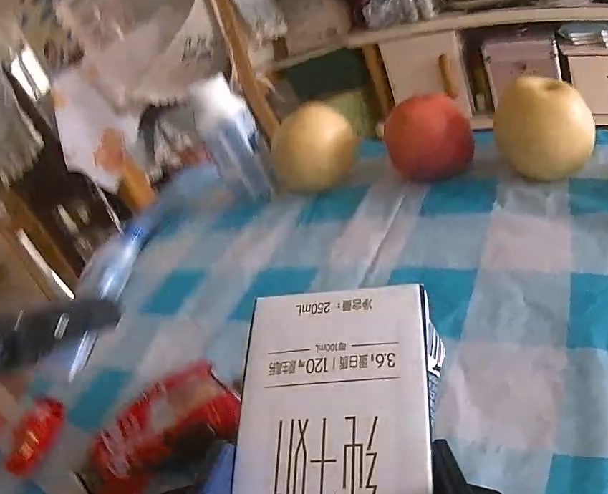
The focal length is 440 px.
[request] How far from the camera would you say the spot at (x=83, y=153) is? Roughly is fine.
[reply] roughly 1.27 m
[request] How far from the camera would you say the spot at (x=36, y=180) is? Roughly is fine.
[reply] roughly 1.47 m
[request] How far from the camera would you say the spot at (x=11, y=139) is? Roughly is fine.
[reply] roughly 1.19 m
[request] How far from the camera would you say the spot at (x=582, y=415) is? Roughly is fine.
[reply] roughly 0.15 m
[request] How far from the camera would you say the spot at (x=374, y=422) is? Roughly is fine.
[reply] roughly 0.10 m
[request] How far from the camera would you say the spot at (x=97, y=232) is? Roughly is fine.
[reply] roughly 1.59 m
